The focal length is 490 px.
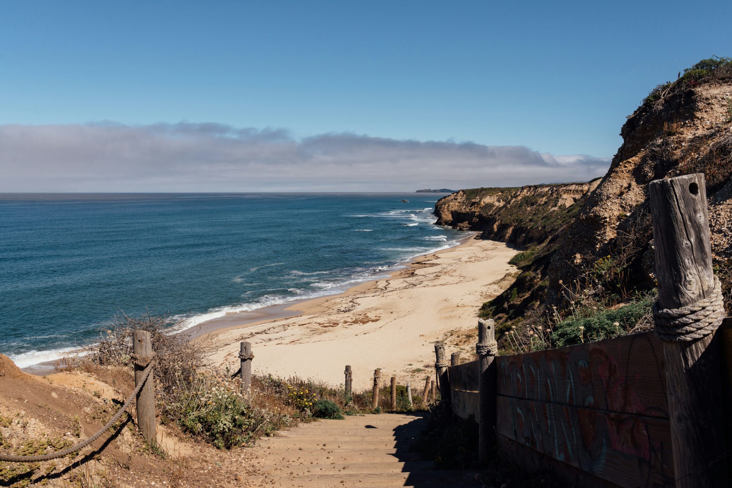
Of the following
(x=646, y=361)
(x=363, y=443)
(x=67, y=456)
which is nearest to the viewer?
(x=646, y=361)

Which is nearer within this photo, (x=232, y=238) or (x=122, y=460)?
(x=122, y=460)

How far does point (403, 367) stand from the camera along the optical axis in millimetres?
19367

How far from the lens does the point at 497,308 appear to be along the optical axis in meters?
20.6

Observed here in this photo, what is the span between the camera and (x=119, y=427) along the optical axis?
5513 mm

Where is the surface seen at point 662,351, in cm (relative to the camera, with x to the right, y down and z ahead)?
(155, 56, 248)

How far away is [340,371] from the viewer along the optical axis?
19.6 metres

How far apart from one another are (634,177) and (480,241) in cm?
4913

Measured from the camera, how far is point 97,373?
6.79 m

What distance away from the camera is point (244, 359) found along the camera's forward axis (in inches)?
384

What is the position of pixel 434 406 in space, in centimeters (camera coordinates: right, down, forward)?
(137, 324, 968)

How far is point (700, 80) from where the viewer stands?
12.1 meters

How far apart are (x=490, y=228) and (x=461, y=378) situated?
198ft

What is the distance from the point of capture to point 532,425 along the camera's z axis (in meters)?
4.25

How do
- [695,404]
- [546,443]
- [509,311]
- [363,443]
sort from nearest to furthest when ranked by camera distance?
[695,404], [546,443], [363,443], [509,311]

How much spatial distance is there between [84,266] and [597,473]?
51.0 m

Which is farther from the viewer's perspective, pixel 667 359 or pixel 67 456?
pixel 67 456

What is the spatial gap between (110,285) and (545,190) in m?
55.3

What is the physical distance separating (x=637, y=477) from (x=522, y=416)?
1.75m

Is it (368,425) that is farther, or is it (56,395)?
(368,425)

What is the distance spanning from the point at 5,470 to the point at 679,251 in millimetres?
5044

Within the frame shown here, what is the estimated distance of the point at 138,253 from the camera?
54854mm

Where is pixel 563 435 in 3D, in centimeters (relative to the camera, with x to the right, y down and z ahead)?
(150, 145, 363)
